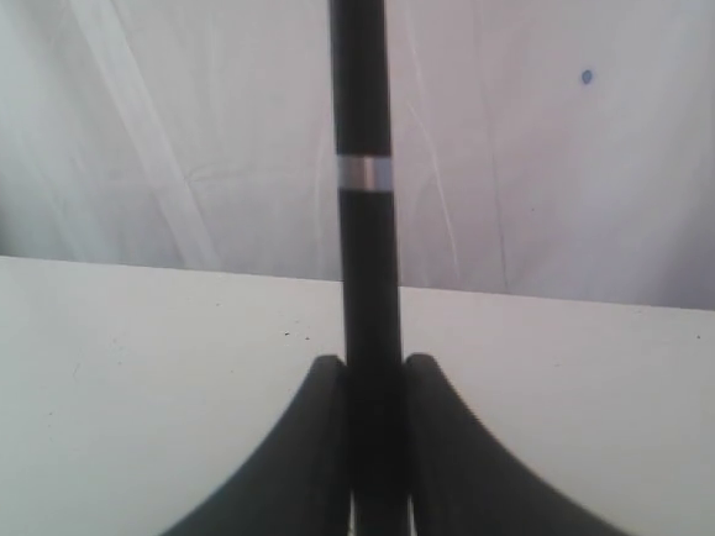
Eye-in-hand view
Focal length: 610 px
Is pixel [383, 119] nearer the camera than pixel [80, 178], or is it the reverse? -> pixel [383, 119]
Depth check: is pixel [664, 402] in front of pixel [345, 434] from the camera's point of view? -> no
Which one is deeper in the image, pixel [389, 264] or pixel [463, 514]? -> pixel [389, 264]
